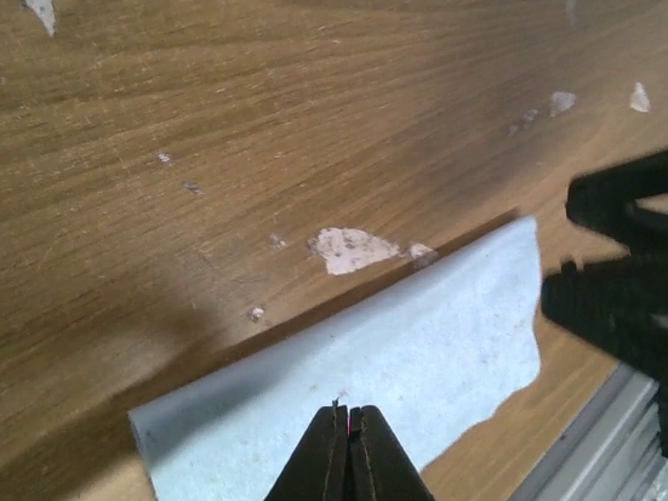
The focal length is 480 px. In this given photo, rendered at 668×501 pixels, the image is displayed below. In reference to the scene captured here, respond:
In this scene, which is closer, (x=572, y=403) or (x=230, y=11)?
(x=230, y=11)

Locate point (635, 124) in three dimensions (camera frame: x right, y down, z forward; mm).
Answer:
(140, -58, 216)

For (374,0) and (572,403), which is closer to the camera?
(374,0)

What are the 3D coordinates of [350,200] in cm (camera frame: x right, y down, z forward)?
(0.5, -1.3, 12.8)

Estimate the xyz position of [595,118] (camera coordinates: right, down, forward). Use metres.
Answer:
(0.109, -0.055, 0.195)

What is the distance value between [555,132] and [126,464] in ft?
0.577

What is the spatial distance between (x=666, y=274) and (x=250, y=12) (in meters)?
0.100

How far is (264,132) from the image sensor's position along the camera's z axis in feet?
0.364

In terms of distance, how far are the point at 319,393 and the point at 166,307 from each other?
0.156ft

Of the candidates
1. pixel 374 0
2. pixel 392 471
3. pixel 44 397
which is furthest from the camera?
pixel 374 0

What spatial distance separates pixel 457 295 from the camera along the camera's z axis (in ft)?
0.504

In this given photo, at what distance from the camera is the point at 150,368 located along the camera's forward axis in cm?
10.2

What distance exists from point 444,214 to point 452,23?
0.185ft

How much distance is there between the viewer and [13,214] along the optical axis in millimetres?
85

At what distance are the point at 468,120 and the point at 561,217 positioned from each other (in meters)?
0.068

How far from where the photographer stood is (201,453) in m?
0.109

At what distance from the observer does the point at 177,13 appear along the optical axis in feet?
0.319

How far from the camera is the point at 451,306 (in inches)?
5.99

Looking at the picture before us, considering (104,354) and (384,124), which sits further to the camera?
(384,124)

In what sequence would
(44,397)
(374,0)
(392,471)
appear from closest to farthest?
(392,471), (44,397), (374,0)

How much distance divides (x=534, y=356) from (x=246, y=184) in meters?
0.139

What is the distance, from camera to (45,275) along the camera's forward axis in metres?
0.089

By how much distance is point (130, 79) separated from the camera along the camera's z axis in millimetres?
94
